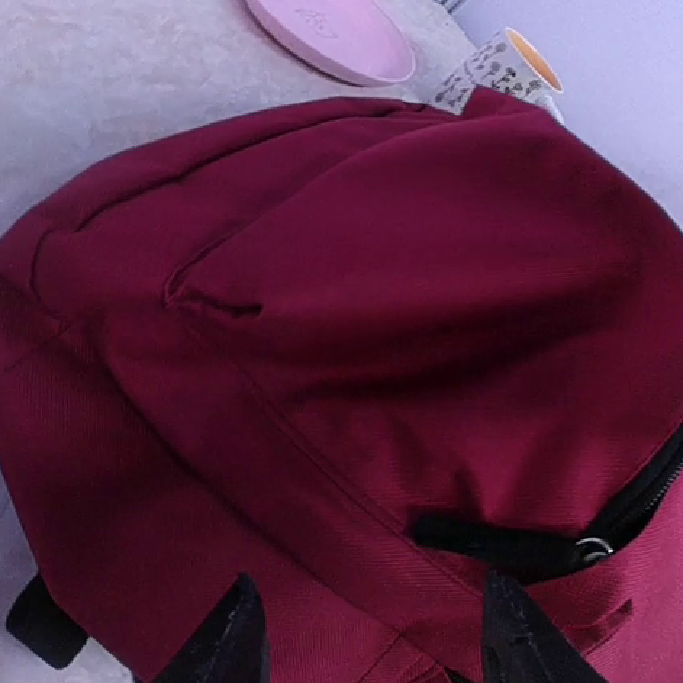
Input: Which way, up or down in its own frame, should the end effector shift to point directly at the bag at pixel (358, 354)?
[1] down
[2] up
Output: 2
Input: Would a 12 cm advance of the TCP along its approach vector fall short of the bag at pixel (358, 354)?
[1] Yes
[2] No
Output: 2
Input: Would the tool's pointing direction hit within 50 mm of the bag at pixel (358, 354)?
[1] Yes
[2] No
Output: 1
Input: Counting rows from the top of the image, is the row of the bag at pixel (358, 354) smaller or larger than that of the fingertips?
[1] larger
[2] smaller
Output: 2
